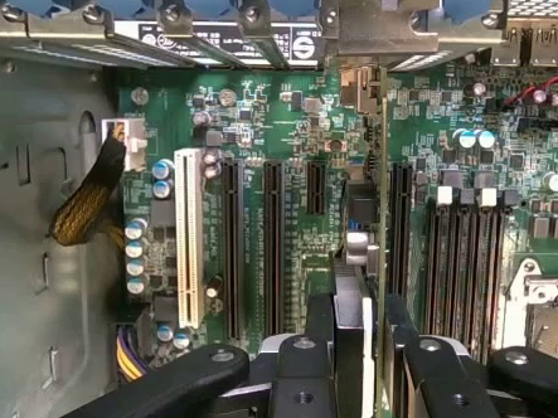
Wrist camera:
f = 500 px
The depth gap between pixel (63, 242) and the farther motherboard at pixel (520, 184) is 2 inches.
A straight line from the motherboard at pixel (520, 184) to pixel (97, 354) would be 9 inches long.
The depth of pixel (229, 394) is 4 inches.
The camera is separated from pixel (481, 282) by 10 inches.
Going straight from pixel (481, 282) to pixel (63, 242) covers 8 inches.
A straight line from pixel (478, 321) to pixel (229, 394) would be 7 inches long.
